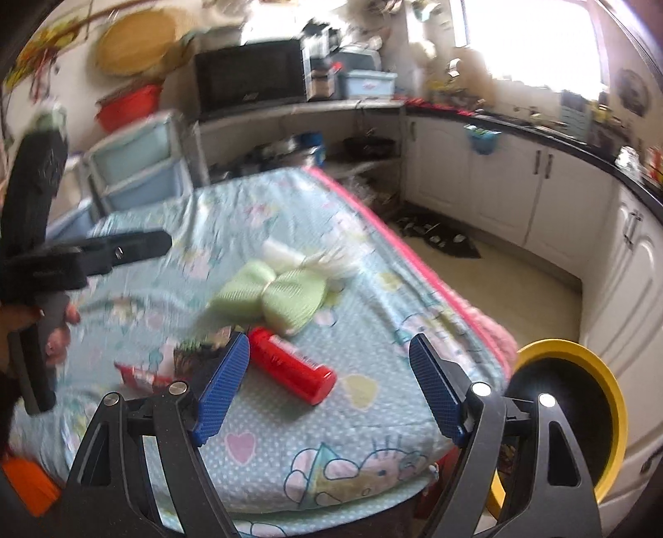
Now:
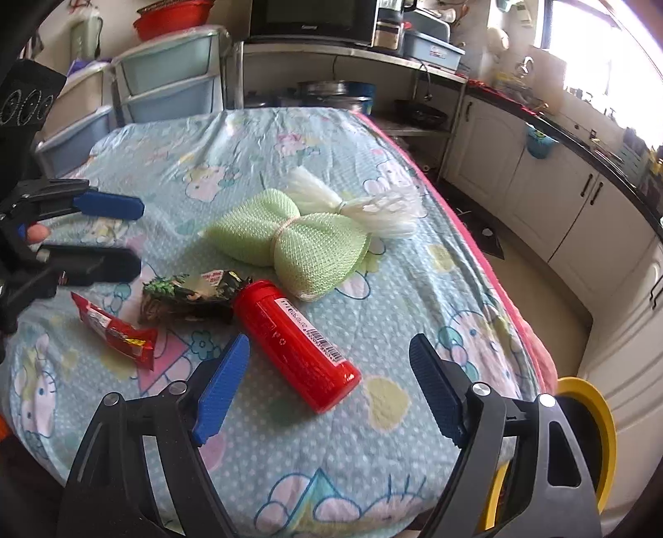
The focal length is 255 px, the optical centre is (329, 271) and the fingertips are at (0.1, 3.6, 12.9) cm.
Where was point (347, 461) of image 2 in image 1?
[340, 433]
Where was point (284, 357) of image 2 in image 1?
[282, 374]
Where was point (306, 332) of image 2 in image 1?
[293, 353]
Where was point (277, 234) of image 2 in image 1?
[262, 294]
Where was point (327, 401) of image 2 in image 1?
[315, 394]
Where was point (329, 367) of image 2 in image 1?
[311, 372]
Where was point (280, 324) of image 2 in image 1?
[275, 352]
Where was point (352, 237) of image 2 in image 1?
[315, 284]
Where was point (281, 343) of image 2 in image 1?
[278, 364]
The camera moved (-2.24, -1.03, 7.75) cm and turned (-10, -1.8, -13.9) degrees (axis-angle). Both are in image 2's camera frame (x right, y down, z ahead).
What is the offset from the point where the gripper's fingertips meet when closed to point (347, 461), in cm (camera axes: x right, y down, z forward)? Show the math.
Match in image 1: (340, 433)
Lens distortion: too large to triangulate
Estimated depth: about 11.2 cm
Right of the camera: about 1.0 cm
Down from the camera: about 10.5 cm
From the fingertips = (right, down, depth) - fingertips = (1.0, 10.5, 11.2) - (0.1, 3.6, 12.9) = (0.9, 6.9, -1.7) cm
Between the fingers? no
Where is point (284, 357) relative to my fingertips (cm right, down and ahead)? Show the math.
Match in image 1: (282, 374)
Lens distortion: too large to triangulate
Estimated depth: about 13.4 cm
Right of the camera: about -2.5 cm
Down from the camera: about 4.8 cm
From the fingertips = (right, down, depth) - fingertips = (-2.5, 4.8, 13.4) - (0.1, 3.6, 12.9) = (-2.6, 1.2, 0.5) cm
Between the fingers? maybe
